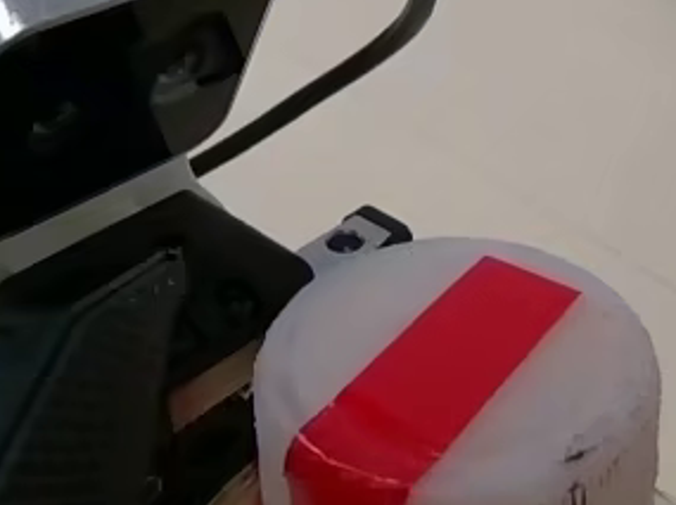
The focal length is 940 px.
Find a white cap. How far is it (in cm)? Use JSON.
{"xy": [456, 390], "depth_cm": 8.9}
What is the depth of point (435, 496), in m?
0.079
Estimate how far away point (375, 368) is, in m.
0.091
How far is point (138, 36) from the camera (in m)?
0.112
